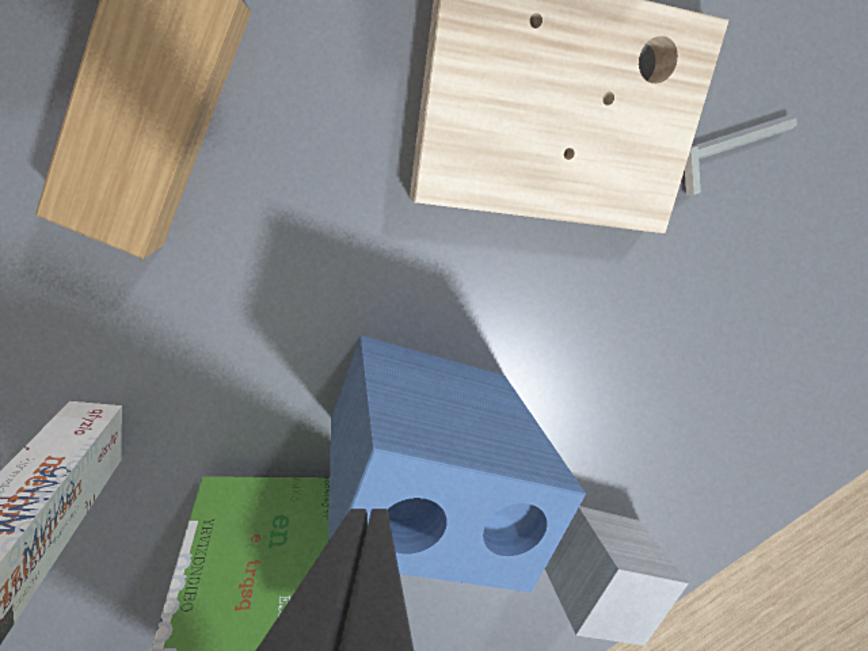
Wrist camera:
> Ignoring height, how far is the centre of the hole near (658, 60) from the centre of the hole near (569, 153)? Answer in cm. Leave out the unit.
4.1
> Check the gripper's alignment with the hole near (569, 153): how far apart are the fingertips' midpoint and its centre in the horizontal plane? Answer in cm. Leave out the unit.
10.0
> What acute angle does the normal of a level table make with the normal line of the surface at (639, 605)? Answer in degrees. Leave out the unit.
0
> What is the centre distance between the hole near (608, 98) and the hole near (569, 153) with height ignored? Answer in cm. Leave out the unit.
2.2
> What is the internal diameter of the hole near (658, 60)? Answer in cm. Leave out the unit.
1.4
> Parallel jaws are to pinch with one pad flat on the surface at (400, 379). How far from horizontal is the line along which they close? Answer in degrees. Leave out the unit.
0
